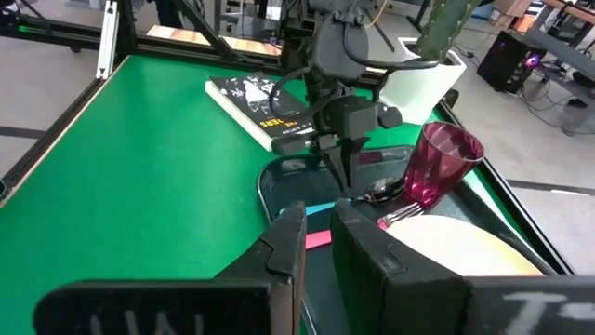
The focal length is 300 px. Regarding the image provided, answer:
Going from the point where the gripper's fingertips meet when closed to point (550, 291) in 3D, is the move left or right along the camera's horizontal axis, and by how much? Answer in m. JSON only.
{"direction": "right", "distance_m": 0.020}

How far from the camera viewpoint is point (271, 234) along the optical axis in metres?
0.08

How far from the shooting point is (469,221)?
18.34 inches

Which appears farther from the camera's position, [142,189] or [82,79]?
[82,79]

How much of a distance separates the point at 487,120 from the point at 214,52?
2583mm

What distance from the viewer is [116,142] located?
45.2 cm

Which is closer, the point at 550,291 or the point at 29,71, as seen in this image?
the point at 550,291

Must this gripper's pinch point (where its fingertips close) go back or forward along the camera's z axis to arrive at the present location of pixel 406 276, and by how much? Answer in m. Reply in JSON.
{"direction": "back", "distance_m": 0.052}

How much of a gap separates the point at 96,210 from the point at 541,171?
2637mm

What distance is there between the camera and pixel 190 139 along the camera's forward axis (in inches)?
19.22

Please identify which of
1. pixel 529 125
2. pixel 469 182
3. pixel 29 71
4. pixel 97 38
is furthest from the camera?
pixel 529 125

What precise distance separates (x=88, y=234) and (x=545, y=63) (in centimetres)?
409.5

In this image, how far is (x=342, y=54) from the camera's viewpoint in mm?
320

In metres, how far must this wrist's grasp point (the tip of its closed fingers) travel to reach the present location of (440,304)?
0.07

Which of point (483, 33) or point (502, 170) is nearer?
point (502, 170)

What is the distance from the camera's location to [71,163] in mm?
410

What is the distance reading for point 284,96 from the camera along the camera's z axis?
0.61 meters

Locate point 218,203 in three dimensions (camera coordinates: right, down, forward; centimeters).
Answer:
(-10.2, 4.9, 40.6)

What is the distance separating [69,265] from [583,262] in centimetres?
217.7

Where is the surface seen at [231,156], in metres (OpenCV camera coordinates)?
(-0.098, -0.015, 0.474)

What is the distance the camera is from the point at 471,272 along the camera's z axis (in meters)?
0.39

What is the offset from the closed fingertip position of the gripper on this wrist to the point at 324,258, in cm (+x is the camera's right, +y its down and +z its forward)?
(2.6, 9.4, 26.4)

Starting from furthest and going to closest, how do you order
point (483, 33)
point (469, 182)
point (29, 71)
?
point (483, 33), point (29, 71), point (469, 182)

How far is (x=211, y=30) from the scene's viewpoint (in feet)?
2.06

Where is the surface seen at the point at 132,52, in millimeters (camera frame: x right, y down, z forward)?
(-347, -243, 645)

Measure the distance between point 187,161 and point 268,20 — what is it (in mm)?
2579

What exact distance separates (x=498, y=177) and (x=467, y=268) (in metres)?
0.24
